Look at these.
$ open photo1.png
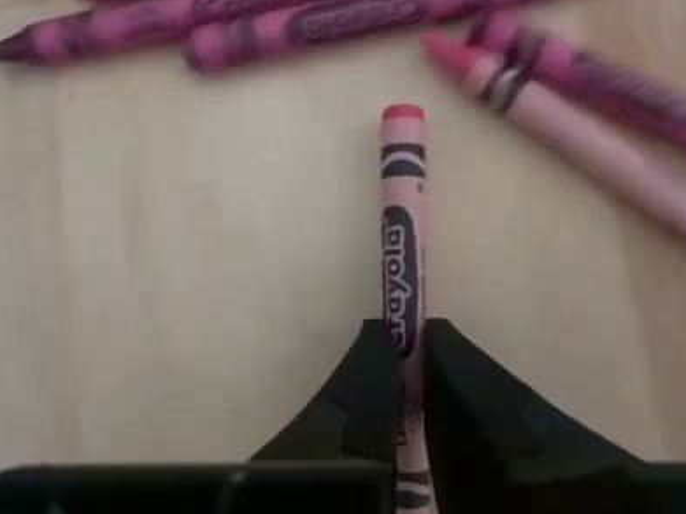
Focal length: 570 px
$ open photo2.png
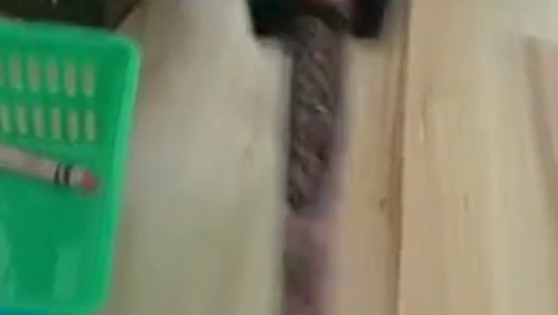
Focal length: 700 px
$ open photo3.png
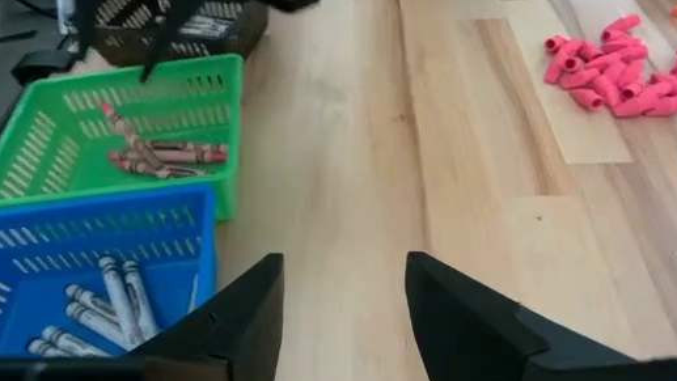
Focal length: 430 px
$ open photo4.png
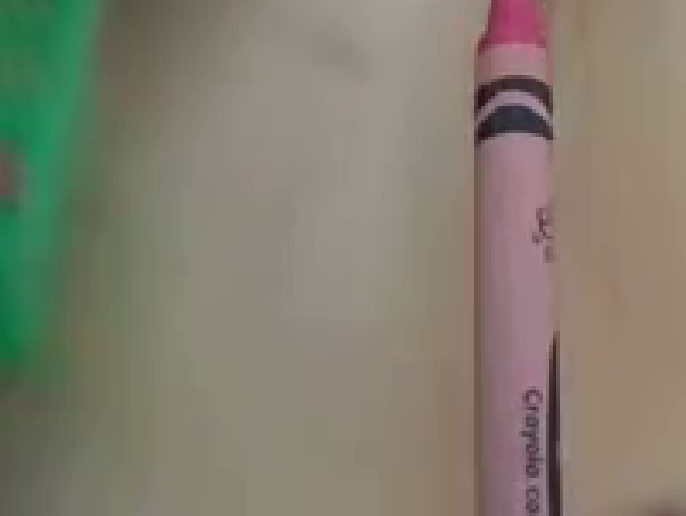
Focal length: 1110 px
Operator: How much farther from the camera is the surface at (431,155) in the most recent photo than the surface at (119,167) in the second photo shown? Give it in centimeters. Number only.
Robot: 9.3
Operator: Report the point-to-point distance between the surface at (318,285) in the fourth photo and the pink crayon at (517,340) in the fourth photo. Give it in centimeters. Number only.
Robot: 18.8
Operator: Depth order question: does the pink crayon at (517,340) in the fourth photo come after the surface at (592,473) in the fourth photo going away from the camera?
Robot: No.
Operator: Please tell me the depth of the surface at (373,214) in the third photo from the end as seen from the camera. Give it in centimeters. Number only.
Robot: 30.9
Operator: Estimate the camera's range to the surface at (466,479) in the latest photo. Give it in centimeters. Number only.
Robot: 25.5
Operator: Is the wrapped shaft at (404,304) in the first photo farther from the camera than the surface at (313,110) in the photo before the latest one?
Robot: No.
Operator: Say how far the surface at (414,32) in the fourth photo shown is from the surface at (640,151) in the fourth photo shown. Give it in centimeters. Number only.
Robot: 8.4
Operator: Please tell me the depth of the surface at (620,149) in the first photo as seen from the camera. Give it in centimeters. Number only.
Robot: 10.7
